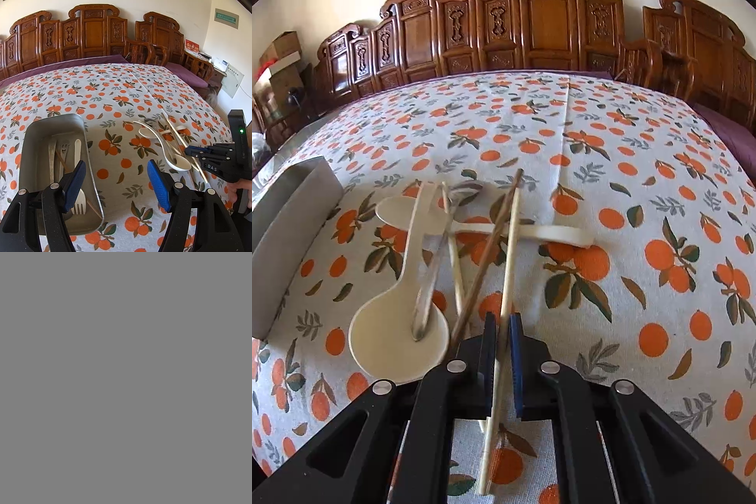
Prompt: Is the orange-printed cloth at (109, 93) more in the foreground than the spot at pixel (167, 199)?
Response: no

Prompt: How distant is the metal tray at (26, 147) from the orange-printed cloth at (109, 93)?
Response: Roughly 29.4cm.

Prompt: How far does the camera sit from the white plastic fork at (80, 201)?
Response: Approximately 15.2cm.

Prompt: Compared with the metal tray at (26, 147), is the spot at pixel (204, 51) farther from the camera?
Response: yes

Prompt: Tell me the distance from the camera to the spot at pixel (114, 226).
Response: Depth: 13.7cm.

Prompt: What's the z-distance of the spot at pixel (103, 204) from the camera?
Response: About 16.1cm from the camera.

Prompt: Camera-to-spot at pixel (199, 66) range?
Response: About 108.4cm from the camera.

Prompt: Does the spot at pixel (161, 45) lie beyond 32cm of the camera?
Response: yes

